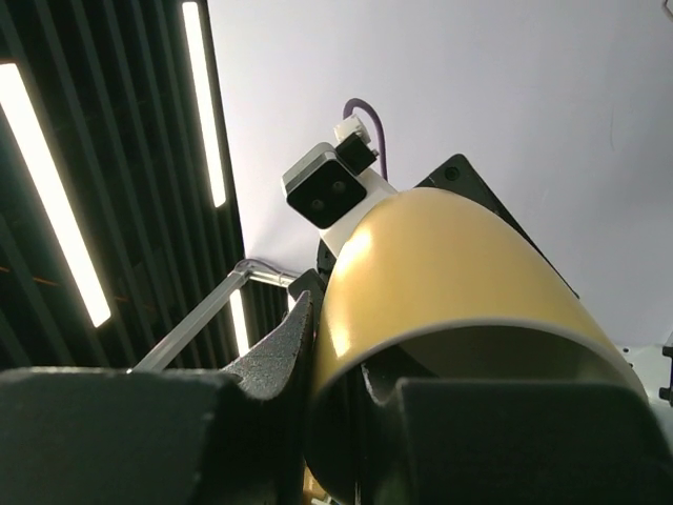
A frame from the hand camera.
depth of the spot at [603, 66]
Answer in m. about 0.587 meters
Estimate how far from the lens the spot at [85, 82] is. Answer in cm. about 173.0 centimeters
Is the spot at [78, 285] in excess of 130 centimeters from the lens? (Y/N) Y
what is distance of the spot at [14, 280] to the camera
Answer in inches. about 63.7 inches
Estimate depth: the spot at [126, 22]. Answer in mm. about 1831 millimeters
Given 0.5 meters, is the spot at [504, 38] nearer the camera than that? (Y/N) N
